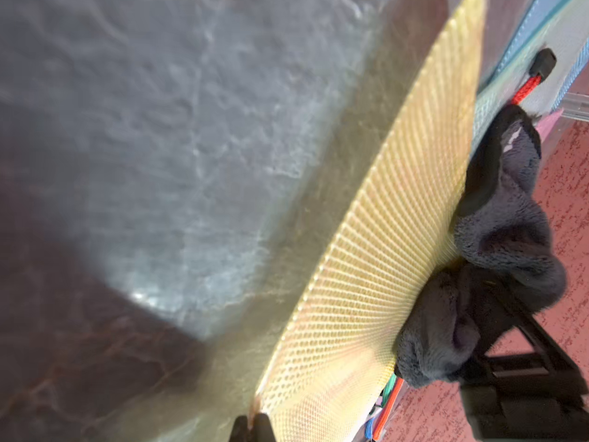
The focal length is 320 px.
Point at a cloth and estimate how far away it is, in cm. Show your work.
Location: (457, 322)
Opposite edges: (455, 242), (564, 288)
Size in pixels = √((564 - 455)² + (288 - 242)²) = 118 px
Real size ≈ 8.6 cm
Distance = focal length · real size / size in pixels = 320 · 8.6 / 118 = 23.3 cm
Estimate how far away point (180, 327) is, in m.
0.072
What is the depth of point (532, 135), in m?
0.214
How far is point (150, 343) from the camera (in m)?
0.067
